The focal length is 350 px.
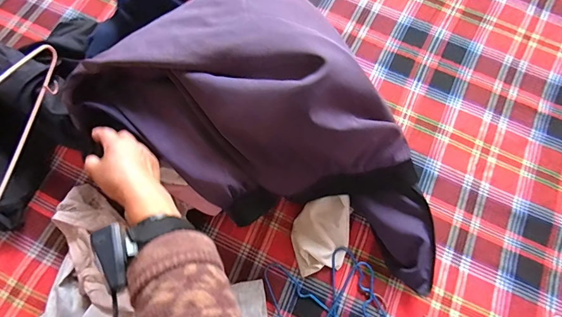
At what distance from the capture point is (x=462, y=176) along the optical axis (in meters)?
0.650

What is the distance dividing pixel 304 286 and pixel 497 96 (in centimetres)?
51.7

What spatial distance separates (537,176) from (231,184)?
563mm

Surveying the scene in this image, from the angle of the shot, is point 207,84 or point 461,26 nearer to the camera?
point 207,84

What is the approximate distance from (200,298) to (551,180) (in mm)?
663

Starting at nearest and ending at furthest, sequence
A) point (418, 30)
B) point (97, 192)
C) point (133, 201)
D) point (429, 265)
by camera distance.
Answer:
point (133, 201), point (429, 265), point (97, 192), point (418, 30)

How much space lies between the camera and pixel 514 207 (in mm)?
632

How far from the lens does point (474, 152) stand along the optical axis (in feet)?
2.183

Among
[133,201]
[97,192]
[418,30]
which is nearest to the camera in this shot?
[133,201]

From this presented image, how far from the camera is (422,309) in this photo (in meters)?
0.584

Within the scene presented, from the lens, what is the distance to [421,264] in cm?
56.3

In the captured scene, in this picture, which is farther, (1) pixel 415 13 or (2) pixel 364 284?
(1) pixel 415 13

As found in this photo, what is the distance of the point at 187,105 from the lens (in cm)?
49.0

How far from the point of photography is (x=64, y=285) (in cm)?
55.2

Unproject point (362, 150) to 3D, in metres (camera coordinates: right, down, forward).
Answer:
(0.121, -0.012, 0.526)

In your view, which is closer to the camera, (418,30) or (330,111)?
(330,111)

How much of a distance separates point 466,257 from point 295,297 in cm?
30.2

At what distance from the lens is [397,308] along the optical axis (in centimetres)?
58.9

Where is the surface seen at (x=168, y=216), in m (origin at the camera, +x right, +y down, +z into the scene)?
(-0.123, 0.063, 0.387)

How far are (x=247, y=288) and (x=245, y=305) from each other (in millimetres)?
26

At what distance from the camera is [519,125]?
26.65 inches

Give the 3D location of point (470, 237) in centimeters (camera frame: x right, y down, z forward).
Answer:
(33.1, 13.8, 61.8)

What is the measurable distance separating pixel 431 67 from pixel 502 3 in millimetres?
222
